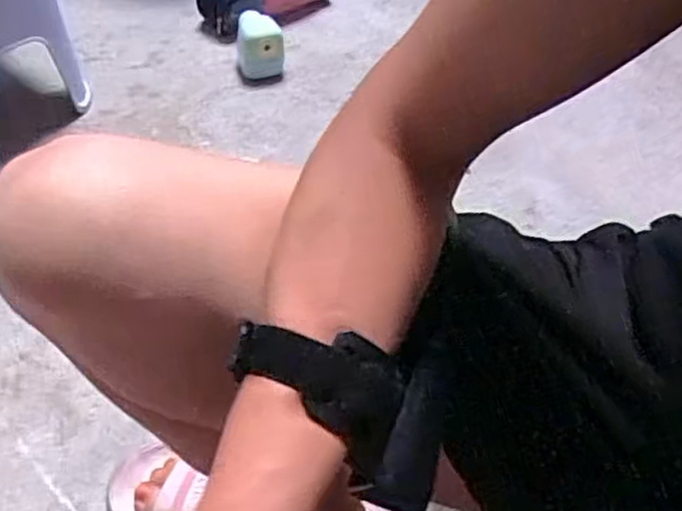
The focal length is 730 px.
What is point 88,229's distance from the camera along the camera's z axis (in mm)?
298

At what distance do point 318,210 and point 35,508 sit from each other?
48.9 centimetres

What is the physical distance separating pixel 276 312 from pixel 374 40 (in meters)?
0.916

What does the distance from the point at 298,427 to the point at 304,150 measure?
72.5cm

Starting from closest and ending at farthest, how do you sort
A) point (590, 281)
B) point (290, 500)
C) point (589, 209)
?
point (290, 500) → point (590, 281) → point (589, 209)

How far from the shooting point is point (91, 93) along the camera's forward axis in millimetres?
984

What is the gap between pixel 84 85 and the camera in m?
0.989

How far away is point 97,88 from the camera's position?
0.999 metres

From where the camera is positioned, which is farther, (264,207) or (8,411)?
(8,411)

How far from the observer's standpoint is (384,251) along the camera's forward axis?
29.7 centimetres

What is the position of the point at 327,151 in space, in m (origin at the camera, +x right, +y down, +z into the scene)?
(-0.006, -0.045, 0.312)

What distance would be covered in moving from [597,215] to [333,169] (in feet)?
2.273

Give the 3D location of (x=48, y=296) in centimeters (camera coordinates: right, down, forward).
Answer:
(-12.6, 1.7, 30.6)

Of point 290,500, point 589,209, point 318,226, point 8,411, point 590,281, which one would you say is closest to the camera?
point 290,500

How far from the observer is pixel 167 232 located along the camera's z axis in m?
0.308

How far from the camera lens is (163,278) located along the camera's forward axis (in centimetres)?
31.0

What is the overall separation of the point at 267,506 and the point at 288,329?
0.212ft

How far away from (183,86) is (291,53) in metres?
0.172

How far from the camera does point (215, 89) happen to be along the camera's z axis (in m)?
1.013

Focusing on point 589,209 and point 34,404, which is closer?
point 34,404

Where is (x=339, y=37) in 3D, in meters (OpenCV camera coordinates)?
(-0.003, -0.343, 1.115)

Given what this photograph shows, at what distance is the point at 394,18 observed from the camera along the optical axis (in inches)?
46.70

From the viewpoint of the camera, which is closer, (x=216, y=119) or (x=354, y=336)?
(x=354, y=336)
